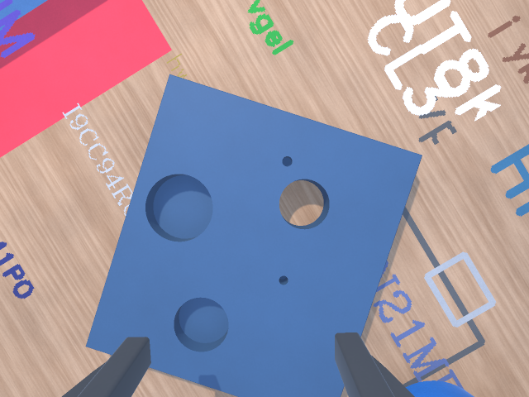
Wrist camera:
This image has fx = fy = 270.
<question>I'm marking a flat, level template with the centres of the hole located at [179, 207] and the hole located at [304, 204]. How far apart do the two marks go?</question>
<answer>6.4 centimeters</answer>
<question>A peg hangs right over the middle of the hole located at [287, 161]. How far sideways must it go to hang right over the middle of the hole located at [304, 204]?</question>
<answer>2.4 centimeters</answer>
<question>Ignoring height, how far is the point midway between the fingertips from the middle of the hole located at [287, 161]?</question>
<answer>7.6 centimeters</answer>
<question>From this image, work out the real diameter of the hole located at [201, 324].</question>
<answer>2.9 centimeters</answer>
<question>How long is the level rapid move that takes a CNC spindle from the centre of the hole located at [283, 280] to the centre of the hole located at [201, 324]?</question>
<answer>4.9 centimeters</answer>
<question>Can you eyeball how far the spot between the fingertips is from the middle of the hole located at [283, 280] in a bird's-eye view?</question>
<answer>2.1 centimeters</answer>
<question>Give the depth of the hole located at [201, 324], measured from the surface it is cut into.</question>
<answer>0.8 centimeters</answer>
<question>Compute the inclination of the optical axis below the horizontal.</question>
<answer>88°</answer>
